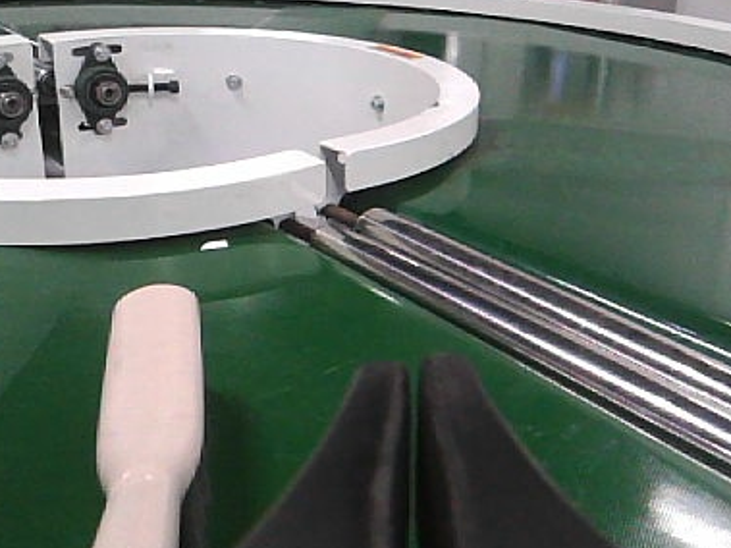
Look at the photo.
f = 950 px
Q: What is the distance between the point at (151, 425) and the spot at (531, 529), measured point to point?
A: 11.3 inches
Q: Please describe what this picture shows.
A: The picture shows a shiny green conveyor-like surface with white curved guards and metal rollers, with a pale, handle-shaped object at the lower left and dark gripper fingers at the bottom edge.
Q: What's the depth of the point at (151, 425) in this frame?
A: 13.8 inches
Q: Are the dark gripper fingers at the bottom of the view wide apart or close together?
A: Close together
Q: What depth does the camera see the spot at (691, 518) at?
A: 15.7 inches
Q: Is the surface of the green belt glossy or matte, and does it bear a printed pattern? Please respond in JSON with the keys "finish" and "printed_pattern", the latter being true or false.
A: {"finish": "glossy", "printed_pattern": false}
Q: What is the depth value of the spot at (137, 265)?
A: 24.1 inches
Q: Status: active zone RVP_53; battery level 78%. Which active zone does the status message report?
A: The active zone reported is RVP_53.
